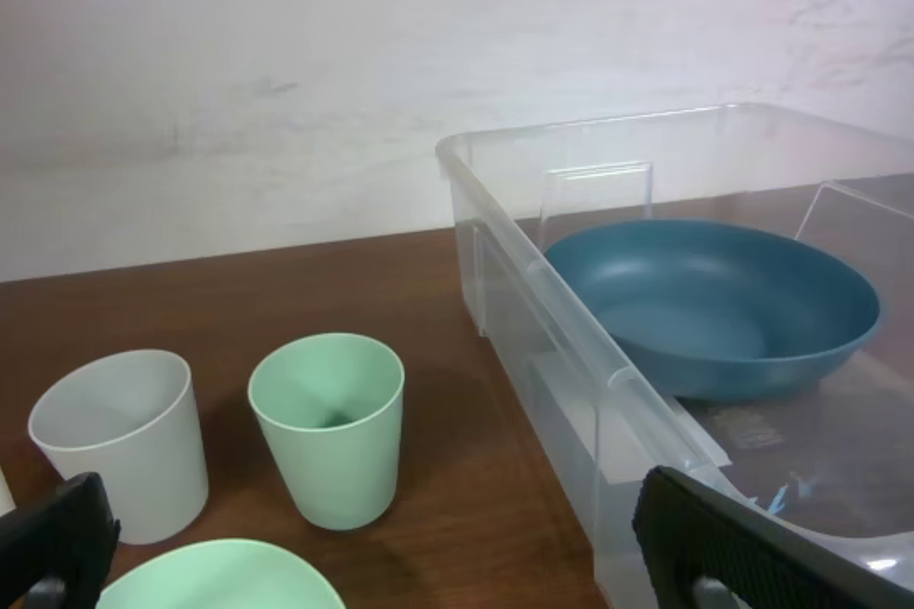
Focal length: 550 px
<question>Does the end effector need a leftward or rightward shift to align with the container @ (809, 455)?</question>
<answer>right</answer>
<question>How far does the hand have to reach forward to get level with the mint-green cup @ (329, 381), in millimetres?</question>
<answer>193 millimetres</answer>
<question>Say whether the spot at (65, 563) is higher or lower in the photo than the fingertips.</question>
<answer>lower</answer>
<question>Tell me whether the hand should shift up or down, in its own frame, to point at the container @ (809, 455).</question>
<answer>down</answer>
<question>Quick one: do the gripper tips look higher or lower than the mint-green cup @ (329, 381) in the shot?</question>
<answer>lower</answer>
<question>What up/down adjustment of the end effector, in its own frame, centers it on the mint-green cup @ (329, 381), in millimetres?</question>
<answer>105 millimetres down</answer>
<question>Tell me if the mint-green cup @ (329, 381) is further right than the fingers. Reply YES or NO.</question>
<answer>NO</answer>
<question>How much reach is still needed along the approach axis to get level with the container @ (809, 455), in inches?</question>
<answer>6.5 inches</answer>
